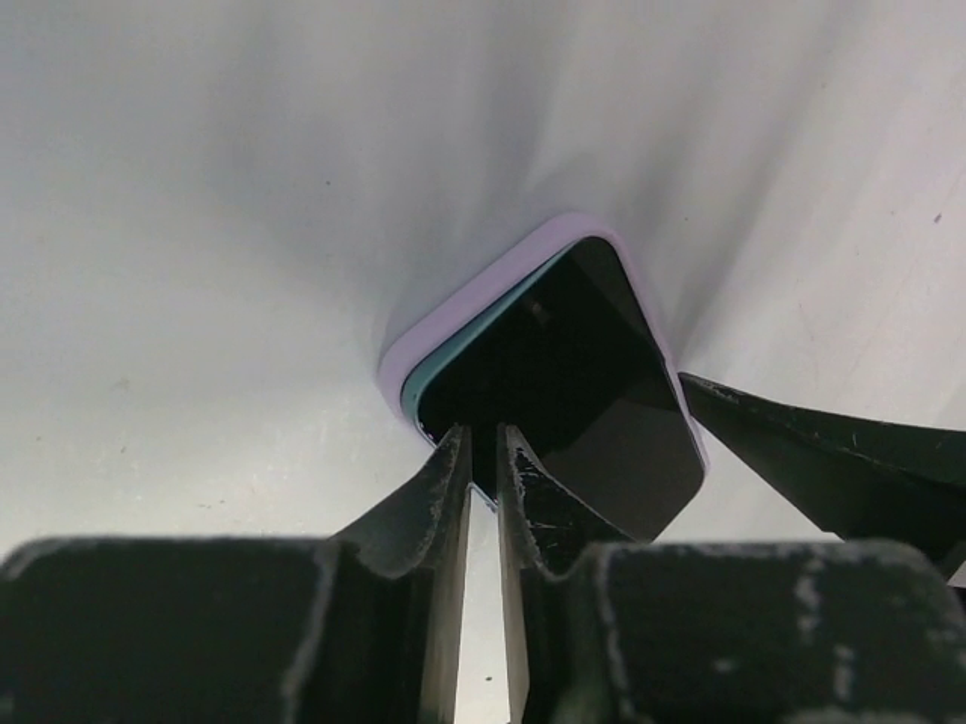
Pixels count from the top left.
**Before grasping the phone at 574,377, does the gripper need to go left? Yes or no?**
no

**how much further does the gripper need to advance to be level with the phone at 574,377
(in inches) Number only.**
1.0

